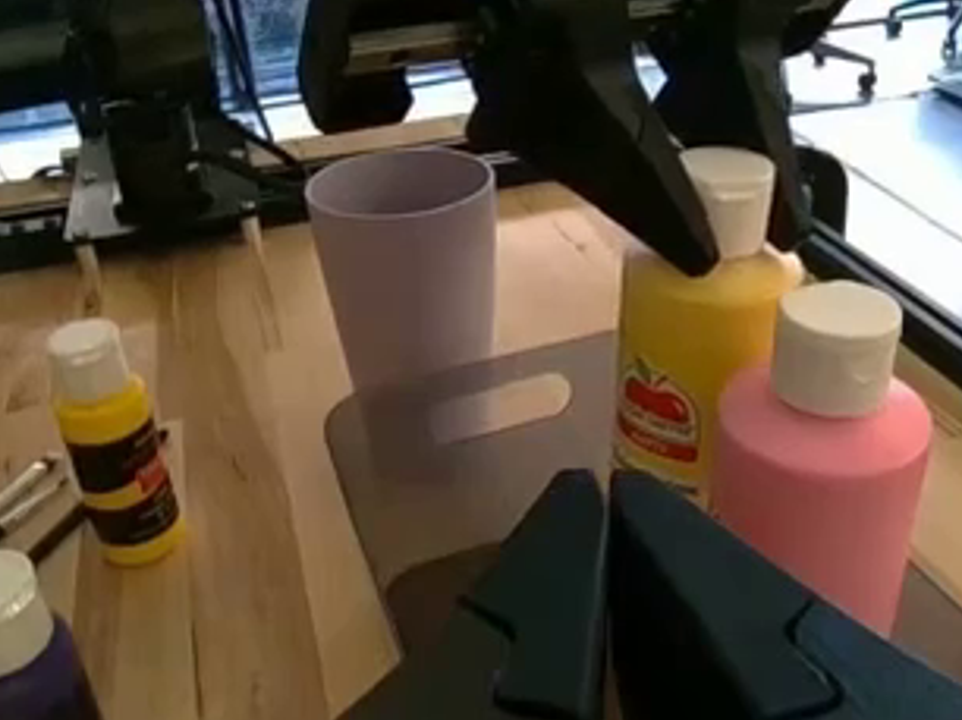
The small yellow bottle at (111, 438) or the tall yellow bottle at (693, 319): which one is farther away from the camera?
small yellow bottle
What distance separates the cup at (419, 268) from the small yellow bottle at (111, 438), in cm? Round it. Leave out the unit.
13
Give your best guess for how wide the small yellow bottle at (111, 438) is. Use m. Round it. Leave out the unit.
0.03
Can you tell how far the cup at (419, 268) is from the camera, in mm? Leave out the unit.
396
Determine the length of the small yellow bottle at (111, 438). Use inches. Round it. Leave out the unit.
4
